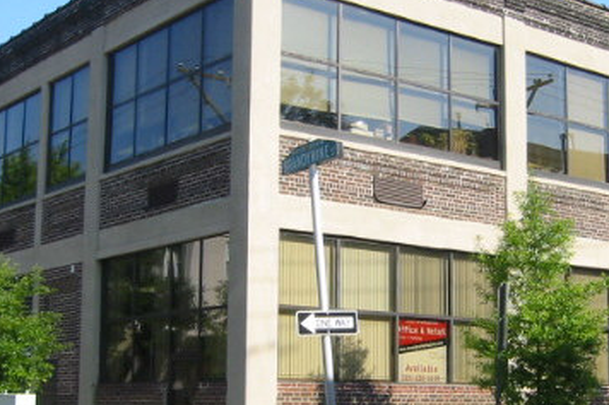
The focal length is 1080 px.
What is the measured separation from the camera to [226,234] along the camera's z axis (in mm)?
16785

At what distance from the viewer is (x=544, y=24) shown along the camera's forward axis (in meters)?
20.5

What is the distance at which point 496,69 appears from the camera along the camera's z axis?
64.6ft

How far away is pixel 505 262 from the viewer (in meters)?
15.5

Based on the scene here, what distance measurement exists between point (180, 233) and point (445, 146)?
479cm

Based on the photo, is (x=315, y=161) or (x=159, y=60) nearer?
(x=315, y=161)

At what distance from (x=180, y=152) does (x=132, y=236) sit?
1985mm

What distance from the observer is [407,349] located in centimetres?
1759

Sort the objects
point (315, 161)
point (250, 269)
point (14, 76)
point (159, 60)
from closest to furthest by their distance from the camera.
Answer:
point (315, 161)
point (250, 269)
point (159, 60)
point (14, 76)

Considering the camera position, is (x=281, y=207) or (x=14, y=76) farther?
(x=14, y=76)

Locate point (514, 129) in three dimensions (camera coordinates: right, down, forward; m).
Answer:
(3.79, -1.34, 19.44)

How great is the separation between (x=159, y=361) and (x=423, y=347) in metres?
4.40

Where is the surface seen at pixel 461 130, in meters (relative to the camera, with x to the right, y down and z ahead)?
(2.75, -1.27, 18.99)

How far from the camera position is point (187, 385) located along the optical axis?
17.4 m

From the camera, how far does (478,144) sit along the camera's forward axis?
19187mm

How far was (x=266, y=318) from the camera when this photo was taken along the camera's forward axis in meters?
16.0

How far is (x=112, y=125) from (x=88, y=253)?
94.6 inches

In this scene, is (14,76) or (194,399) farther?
(14,76)

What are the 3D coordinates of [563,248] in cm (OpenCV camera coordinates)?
(384, 68, 1584)

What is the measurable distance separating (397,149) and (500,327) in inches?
171

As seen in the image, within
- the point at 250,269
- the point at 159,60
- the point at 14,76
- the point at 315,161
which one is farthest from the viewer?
the point at 14,76

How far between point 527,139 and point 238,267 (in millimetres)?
6622

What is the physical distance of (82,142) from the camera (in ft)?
69.5
